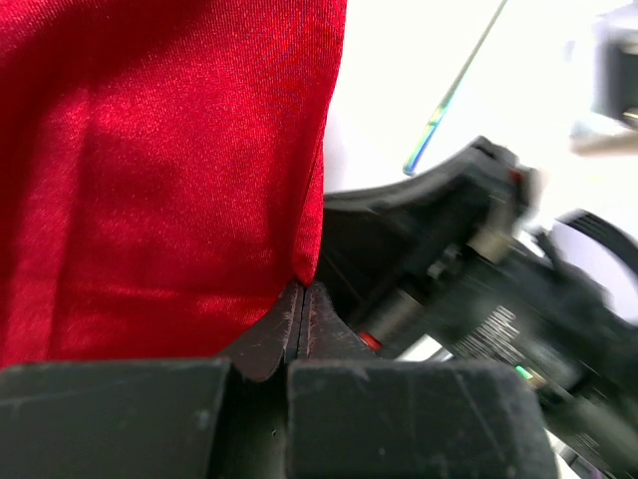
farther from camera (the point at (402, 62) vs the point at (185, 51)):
point at (402, 62)
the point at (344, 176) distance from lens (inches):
9.5
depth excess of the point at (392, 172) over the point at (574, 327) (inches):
5.0
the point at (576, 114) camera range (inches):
5.0
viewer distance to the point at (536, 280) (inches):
5.7
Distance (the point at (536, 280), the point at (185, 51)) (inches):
6.0
